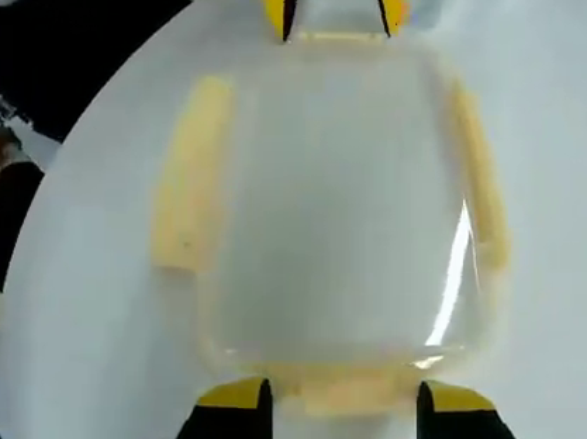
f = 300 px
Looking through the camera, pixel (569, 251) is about eleven centimetres away.
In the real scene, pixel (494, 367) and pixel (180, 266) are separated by seventeen centimetres, point to point.
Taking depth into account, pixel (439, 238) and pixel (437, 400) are eight centimetres apart.
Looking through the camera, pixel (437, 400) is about seven centimetres away.
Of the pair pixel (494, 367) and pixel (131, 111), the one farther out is pixel (131, 111).
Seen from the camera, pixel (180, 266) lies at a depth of fifteen centimetres.
